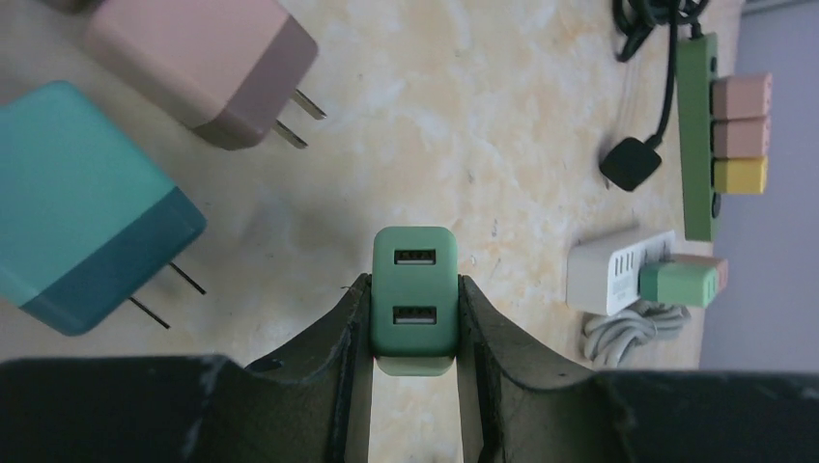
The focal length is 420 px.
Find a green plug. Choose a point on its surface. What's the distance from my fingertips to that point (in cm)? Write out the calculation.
Where the fingertips would meet: pixel (416, 285), depth ≈ 14.9 cm
Green plug: pixel (413, 311), depth ≈ 12.0 cm
Forward = object depth − fingertip depth = 12.0 − 14.9 = -2.9 cm
Right of the fingertips ≈ -0.1 cm
Down from the fingertips ≈ 0.4 cm
Straight-line distance = √(forward² + right² + down²) = √((-2.9)² + (-0.1)² + 0.4²) = 2.9 cm
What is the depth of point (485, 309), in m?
0.11
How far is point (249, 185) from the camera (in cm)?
14.2
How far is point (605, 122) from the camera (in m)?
0.34
